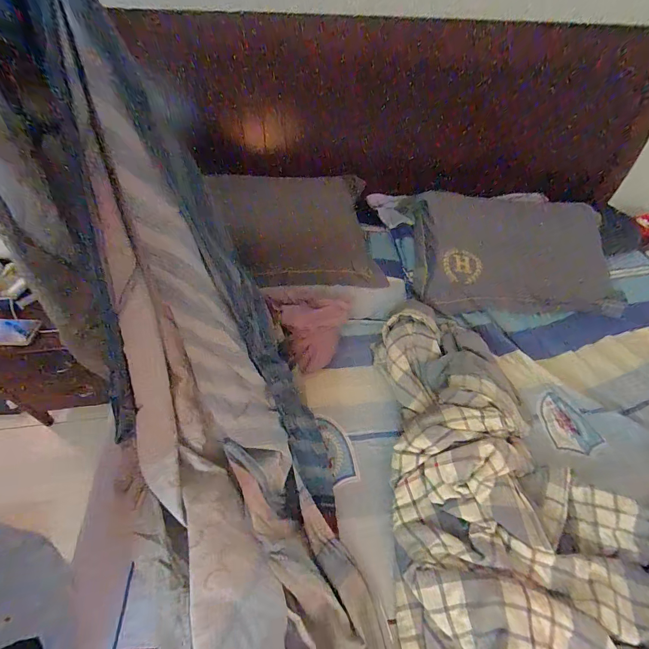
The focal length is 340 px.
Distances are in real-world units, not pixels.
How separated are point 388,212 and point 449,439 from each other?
0.809m

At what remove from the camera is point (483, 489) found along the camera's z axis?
1.980 ft

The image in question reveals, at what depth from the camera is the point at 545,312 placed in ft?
3.412

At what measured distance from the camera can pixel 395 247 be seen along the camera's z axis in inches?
42.14

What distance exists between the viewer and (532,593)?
0.513 metres

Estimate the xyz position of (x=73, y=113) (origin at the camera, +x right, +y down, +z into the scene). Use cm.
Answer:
(-26.9, -22.6, 36.4)

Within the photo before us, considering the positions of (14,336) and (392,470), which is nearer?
(392,470)

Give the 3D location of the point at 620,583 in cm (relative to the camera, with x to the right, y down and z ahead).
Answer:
(49.8, 43.7, 57.2)

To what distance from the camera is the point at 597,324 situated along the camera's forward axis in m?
1.028

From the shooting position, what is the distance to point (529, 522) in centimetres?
63.7

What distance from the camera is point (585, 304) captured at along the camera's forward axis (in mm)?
1048

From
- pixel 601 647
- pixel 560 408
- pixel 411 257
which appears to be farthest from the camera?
pixel 411 257

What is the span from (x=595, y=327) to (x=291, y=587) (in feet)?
3.530

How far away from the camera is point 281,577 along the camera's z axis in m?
0.522

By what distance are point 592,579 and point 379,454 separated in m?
0.399

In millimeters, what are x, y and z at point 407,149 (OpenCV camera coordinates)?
(248, -522, 1010)

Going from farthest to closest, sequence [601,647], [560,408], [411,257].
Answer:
[411,257] → [560,408] → [601,647]

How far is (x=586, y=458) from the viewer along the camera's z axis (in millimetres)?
757

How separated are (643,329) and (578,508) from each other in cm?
67.0

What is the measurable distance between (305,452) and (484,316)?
0.690 meters

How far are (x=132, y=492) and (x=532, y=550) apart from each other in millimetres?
674

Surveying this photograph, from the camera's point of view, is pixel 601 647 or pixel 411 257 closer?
pixel 601 647

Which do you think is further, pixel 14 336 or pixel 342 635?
pixel 14 336
